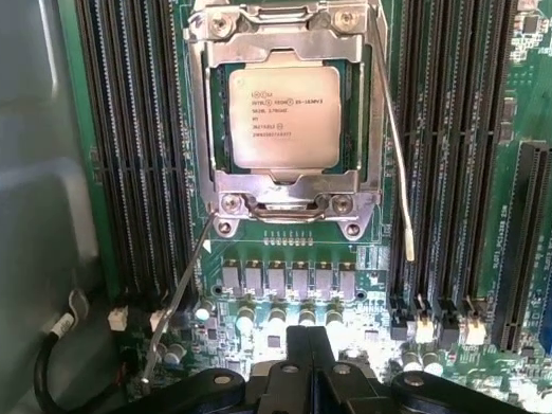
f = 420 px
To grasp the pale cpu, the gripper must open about 4.3 cm.
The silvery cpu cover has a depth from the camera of 16.4 cm.
